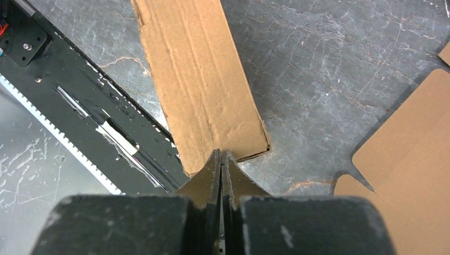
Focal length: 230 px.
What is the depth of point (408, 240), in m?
0.308
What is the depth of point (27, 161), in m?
0.373
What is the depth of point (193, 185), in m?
0.088
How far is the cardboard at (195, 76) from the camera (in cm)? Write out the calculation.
Physical size ≈ 5.9 cm
Edge pixels: (156, 91), (240, 61)
Size in pixels = √((240 - 156)² + (91 - 61)²) = 89 px
Depth = focal length · physical size / size in pixels = 230 · 5.9 / 89 = 15.2 cm
